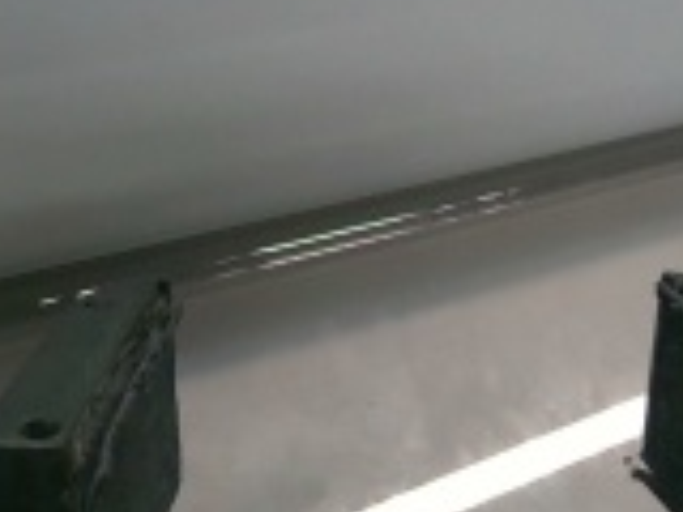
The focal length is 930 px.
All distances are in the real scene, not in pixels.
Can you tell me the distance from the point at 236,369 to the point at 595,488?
0.199ft

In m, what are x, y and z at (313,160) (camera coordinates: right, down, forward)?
(-0.005, -0.016, 0.152)

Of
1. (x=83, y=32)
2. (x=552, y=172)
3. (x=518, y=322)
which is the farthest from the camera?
(x=552, y=172)

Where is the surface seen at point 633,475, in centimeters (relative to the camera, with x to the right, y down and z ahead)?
(4.8, 3.6, 15.1)

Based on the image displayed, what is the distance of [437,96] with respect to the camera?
0.152 meters

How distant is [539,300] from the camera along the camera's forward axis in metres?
0.170

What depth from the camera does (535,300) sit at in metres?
0.170

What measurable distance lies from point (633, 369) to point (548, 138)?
0.153 ft

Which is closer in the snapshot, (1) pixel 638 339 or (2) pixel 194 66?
(2) pixel 194 66

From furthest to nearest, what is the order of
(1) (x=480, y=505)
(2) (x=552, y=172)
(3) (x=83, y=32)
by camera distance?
(2) (x=552, y=172) → (1) (x=480, y=505) → (3) (x=83, y=32)

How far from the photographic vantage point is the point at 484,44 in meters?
0.145

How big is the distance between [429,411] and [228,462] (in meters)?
0.034

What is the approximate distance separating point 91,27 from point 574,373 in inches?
3.90

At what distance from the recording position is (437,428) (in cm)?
14.9

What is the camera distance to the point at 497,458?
148 millimetres

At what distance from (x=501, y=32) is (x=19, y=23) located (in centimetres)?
7.3

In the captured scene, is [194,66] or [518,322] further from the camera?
[518,322]

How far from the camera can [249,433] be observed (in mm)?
142

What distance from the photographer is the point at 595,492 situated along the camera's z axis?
0.148m

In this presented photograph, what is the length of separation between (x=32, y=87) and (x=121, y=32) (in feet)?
0.044

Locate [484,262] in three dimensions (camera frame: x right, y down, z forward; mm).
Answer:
(26, 1, 173)

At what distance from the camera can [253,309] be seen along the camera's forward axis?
0.156 meters
